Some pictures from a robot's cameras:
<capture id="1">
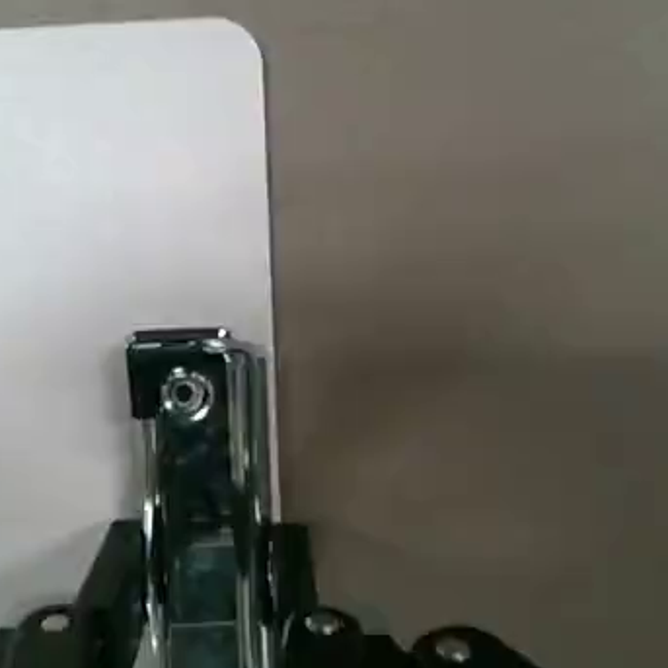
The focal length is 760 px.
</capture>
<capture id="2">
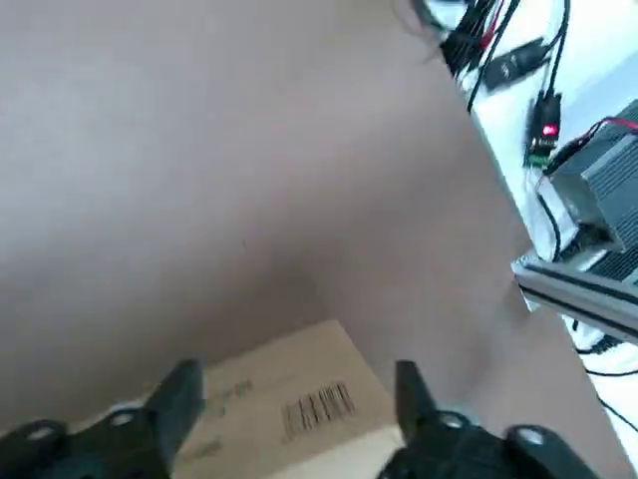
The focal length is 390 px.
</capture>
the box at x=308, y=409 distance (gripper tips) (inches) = 7
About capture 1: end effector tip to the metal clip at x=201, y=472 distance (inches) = 1
